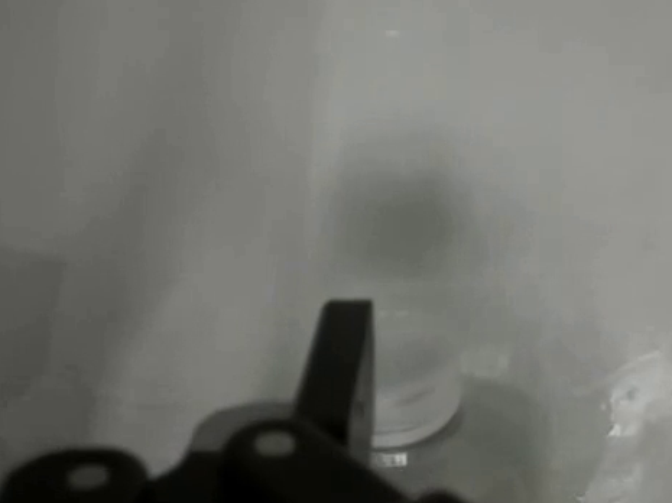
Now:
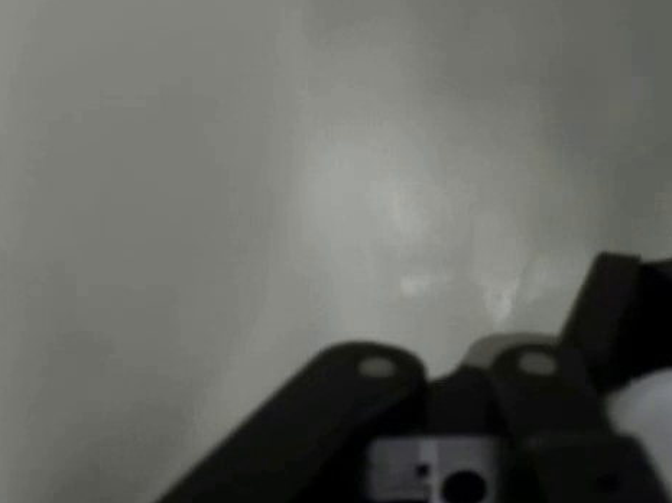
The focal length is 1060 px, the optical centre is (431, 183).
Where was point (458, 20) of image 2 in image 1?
[434, 169]
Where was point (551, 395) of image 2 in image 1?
on the gripper
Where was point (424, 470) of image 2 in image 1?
on the gripper
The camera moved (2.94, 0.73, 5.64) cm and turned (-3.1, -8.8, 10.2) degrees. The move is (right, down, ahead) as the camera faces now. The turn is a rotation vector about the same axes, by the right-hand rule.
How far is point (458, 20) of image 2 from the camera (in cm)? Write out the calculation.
Match in image 1: (434, 169)
Lens distortion: small
With the camera's turn undone = (434, 169) rotated by (3.1, 8.8, -10.2) degrees = (590, 96)
Shift in x = 590 - 458 = 132 px
Pixels from centre = 590 - 431 = 159 px
Depth = (focal length * move right - pixels from centre * move ahead) / shift = (1060 * 2.94 - 159 * 5.64) / 132 = (3116.4 - 896.76) / 132 = 2219.64 / 132 = 16.8 cm
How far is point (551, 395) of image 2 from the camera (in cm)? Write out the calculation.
Match in image 1: it moves with the camera, so can't triangulate
Depth by eye: about 11.6 cm
